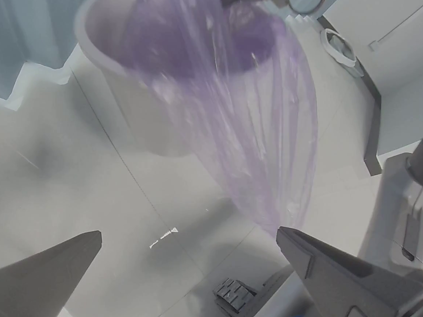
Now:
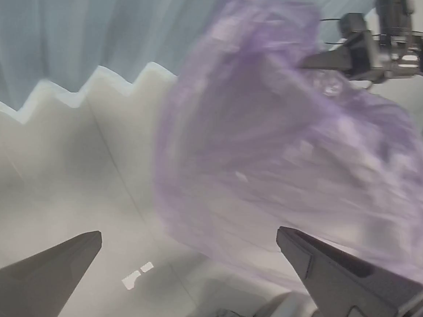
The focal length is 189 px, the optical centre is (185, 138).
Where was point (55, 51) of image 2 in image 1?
[29, 32]
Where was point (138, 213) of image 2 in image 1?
[137, 183]
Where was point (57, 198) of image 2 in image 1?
[54, 177]
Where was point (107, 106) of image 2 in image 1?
[96, 77]
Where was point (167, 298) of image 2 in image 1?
[173, 268]
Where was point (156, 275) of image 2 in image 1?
[160, 245]
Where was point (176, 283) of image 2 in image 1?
[182, 251]
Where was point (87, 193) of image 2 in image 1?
[83, 168]
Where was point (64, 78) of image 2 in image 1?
[45, 56]
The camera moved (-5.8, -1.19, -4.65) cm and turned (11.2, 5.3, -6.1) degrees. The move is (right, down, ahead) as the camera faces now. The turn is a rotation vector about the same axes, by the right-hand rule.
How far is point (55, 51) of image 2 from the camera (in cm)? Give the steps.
Same point in image 1: (29, 32)
Lens distortion: too large to triangulate
Depth by eye ≈ 40.7 cm
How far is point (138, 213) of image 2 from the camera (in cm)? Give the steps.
Same point in image 1: (137, 183)
Lens distortion: too large to triangulate
Depth by eye ≈ 48.0 cm
